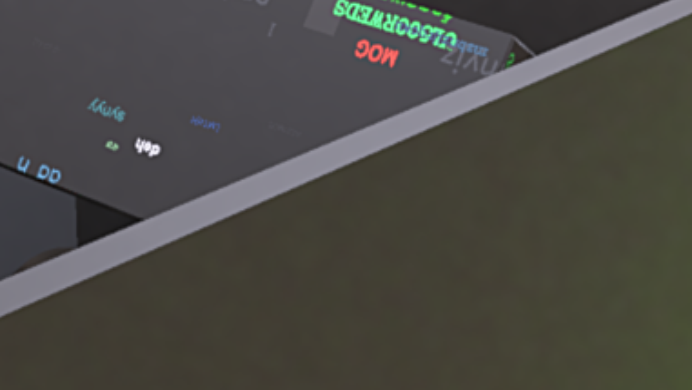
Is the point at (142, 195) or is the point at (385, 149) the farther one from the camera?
point at (142, 195)
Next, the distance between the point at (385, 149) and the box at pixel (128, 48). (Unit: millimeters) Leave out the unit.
132
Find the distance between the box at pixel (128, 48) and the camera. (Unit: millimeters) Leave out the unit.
539
